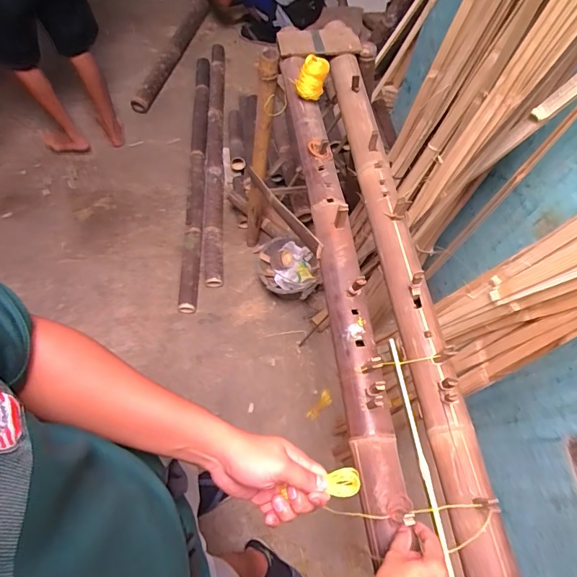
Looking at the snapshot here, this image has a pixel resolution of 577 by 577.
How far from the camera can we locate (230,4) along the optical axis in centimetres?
228.3

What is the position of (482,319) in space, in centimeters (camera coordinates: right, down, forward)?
(37.2, 5.7, 78.2)

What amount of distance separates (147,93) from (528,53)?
1775 millimetres

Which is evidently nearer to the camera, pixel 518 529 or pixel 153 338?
pixel 518 529

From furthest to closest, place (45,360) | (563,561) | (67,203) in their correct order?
(67,203) → (563,561) → (45,360)

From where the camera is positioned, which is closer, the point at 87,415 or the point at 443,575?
the point at 87,415

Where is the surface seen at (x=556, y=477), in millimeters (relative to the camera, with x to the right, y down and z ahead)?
(598, 419, 930)

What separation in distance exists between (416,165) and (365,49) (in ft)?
1.073

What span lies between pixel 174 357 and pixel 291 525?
68.2 cm

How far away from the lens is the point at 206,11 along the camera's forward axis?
238.9 centimetres

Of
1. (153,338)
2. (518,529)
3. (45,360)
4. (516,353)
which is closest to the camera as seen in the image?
(45,360)

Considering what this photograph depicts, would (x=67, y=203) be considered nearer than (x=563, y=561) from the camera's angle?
No

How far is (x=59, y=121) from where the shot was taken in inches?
64.17

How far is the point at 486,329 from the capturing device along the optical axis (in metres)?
0.798

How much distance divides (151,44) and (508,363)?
2.231 metres

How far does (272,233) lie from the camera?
1689 mm

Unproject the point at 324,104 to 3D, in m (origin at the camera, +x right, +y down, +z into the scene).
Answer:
(0.109, -0.554, 1.194)

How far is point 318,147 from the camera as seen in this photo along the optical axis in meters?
0.815

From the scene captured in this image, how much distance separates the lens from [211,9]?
7.624ft

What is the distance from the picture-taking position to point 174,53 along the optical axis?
2035mm

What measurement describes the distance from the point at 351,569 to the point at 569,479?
2.221 ft

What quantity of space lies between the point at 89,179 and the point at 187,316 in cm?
78.5

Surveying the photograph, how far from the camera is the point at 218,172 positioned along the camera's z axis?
5.957ft
